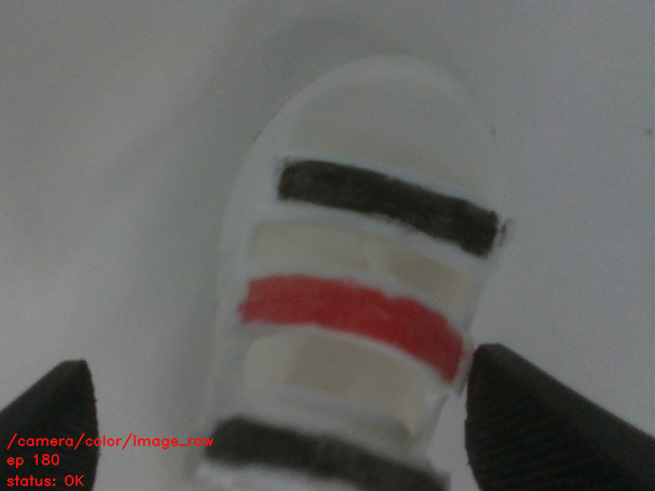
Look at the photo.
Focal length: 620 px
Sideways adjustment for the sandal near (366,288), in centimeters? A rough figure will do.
Right: 1 cm.
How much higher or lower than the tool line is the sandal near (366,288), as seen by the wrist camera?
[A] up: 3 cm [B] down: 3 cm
A
